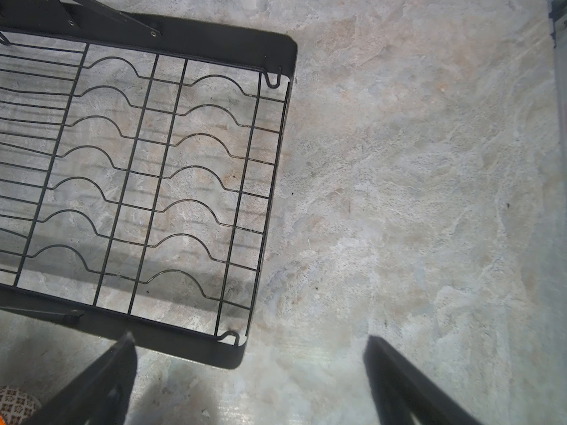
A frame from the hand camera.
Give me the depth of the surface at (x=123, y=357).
around 0.075 meters
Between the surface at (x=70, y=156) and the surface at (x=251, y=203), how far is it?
around 0.224 meters
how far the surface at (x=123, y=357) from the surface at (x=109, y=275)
around 0.215 meters
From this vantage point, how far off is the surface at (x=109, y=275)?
around 0.240 meters
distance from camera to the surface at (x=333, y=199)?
around 0.288 meters
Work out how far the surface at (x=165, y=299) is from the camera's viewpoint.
around 0.250 meters
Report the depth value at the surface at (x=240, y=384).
around 0.249 meters
